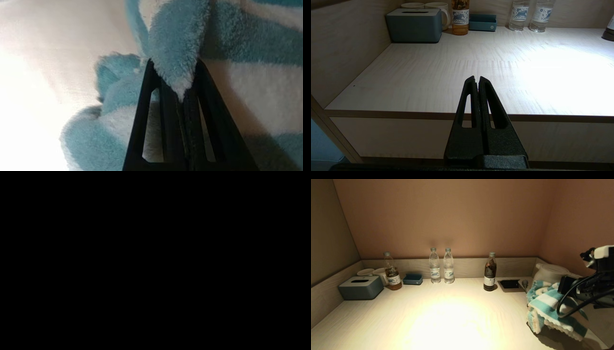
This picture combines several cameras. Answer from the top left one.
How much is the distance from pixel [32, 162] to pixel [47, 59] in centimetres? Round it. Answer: Around 12 cm.
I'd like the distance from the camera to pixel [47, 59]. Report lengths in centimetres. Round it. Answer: It's about 38 cm away.
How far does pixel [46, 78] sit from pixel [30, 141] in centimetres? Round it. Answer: The distance is about 7 cm.
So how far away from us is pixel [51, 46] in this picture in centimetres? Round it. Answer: 38 cm or so.
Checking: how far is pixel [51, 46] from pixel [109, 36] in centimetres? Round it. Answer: Just about 7 cm.
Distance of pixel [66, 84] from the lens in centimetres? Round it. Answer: Looks like 36 cm.
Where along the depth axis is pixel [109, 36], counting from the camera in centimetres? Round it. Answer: Approximately 37 cm.
